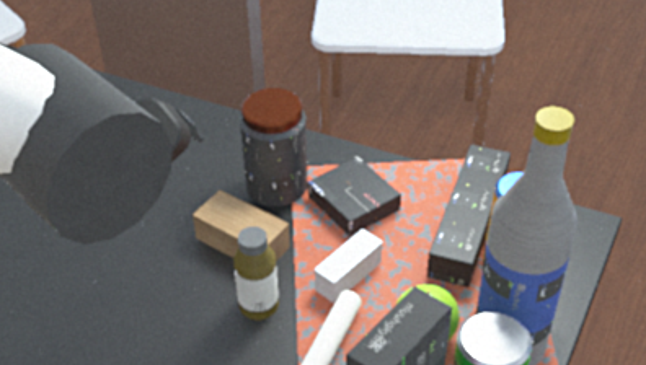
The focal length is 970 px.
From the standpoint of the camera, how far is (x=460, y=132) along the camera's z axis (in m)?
2.741

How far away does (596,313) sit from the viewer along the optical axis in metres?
2.263

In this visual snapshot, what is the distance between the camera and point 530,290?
911 mm

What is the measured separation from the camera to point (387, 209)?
1154mm

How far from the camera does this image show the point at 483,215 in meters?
1.106

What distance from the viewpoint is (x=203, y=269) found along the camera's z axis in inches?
43.65

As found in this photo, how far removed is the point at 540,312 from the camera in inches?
36.85

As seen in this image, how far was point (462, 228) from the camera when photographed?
1.092 metres
